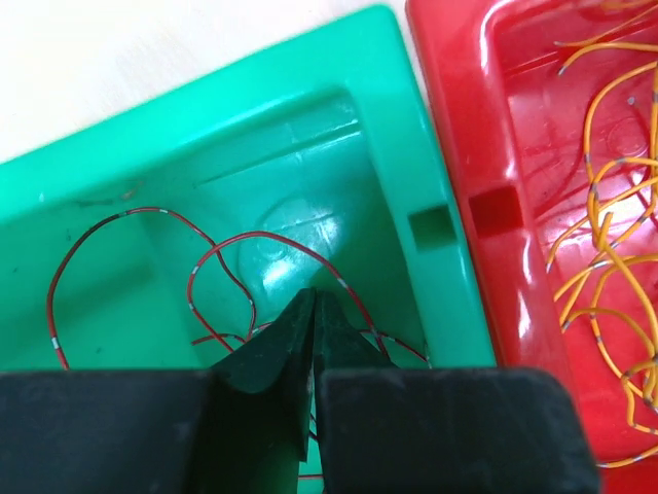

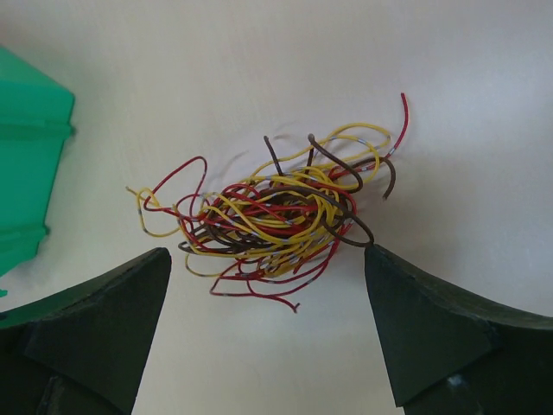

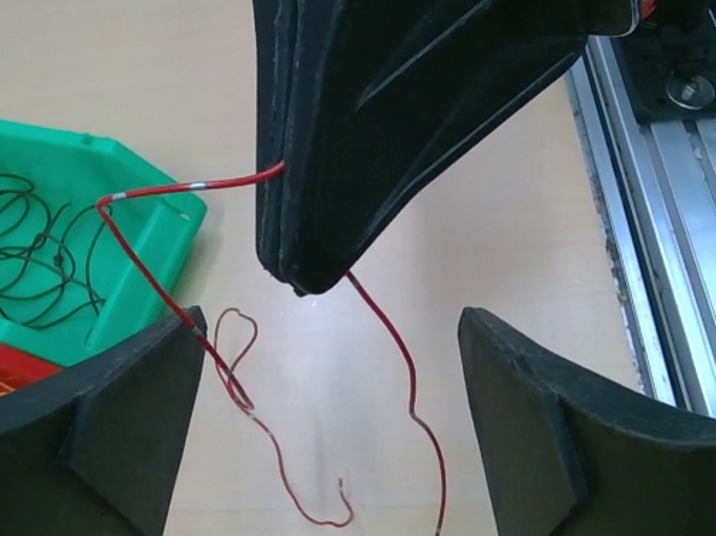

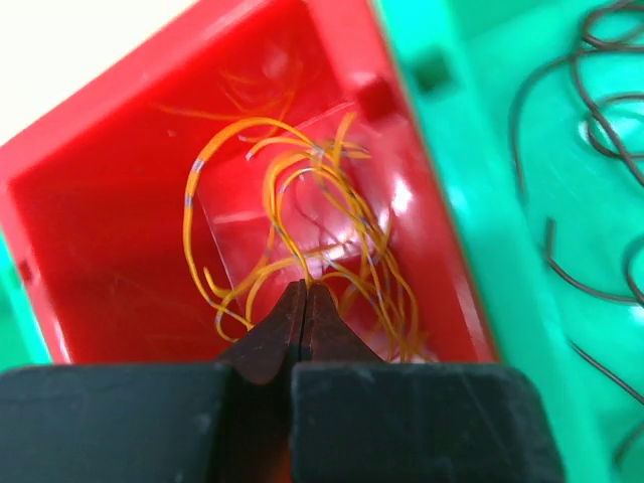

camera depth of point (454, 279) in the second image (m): 0.165
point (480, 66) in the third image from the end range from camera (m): 0.149
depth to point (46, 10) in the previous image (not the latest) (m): 0.474
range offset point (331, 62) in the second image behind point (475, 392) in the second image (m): 0.108
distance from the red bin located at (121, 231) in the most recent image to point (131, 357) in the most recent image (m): 0.043
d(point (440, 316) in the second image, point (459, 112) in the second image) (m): 0.112
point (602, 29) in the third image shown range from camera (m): 0.117
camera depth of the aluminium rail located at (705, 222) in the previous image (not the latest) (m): 0.339
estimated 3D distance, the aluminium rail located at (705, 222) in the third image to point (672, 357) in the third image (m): 0.090
